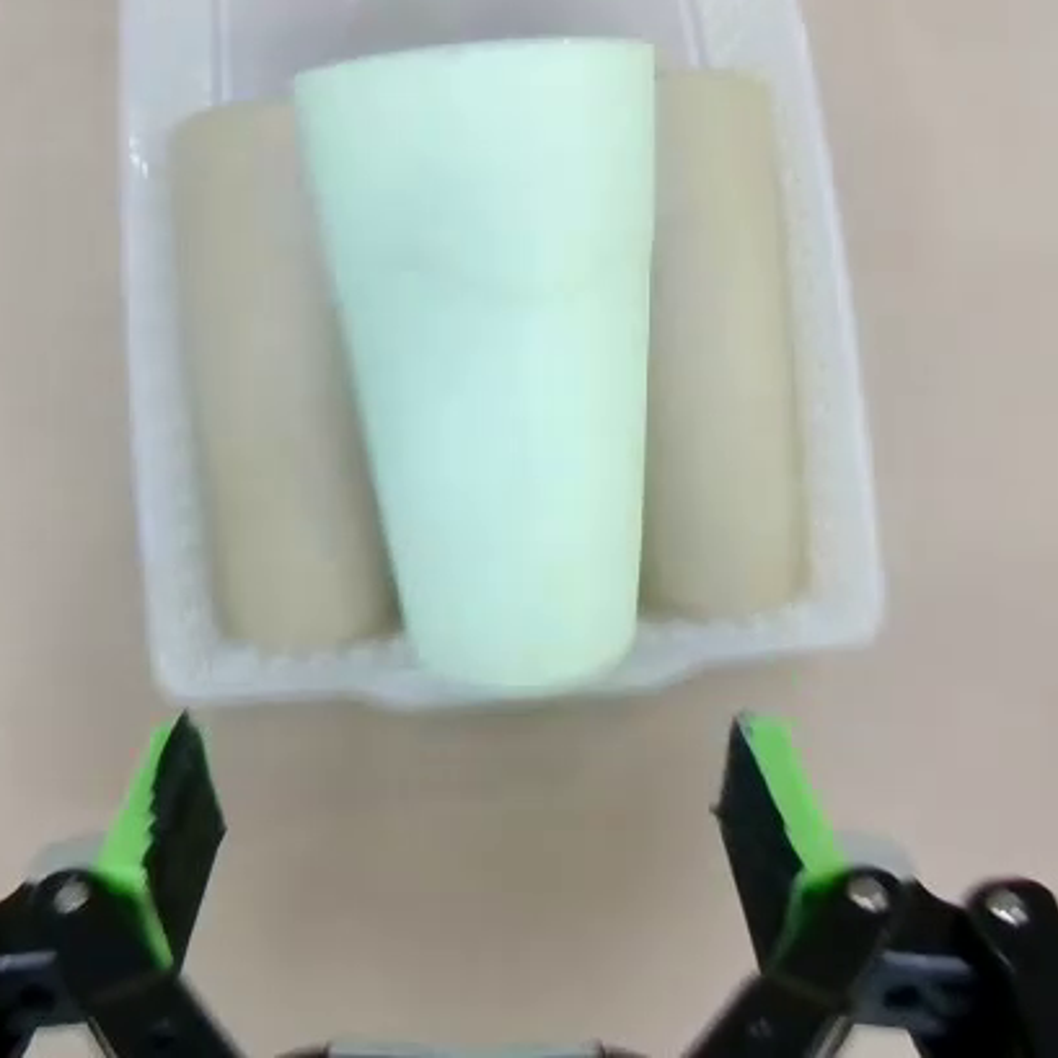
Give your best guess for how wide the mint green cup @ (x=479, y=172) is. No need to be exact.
~7 cm
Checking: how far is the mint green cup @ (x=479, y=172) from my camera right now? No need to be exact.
~18 cm
